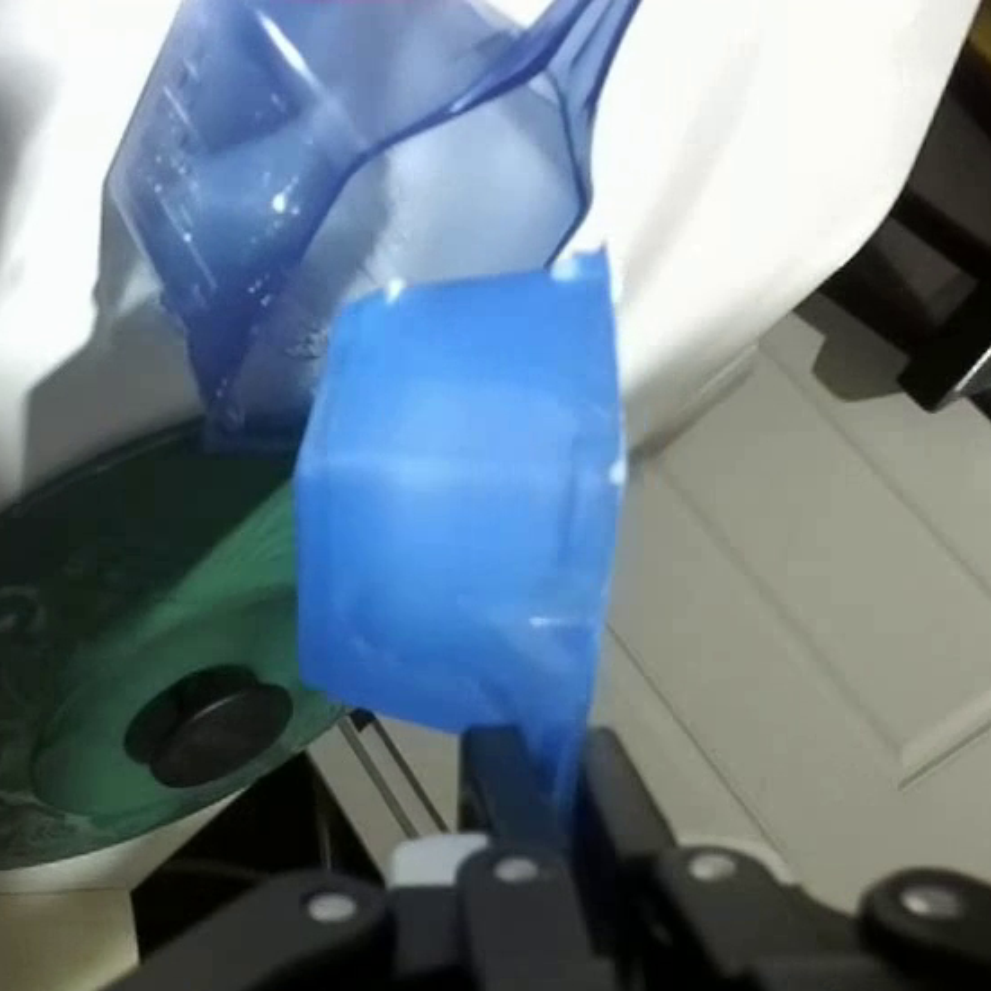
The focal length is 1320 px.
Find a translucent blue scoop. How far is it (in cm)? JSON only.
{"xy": [461, 504], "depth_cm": 15.9}
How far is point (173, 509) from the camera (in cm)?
36.7
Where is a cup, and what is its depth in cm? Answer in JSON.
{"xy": [373, 162], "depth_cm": 22.4}
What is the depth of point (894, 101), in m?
0.435
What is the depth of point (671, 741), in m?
1.533
